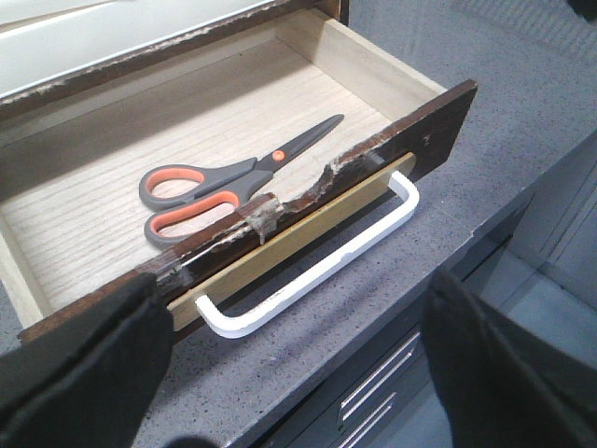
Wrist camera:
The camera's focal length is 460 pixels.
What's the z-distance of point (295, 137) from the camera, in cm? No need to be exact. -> about 39 cm
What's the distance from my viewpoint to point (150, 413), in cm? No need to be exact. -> about 36 cm
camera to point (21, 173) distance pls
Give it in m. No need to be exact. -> about 0.36 m
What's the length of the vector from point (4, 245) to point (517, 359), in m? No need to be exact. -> about 0.27 m
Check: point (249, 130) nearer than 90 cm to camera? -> yes
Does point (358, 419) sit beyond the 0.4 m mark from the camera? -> yes
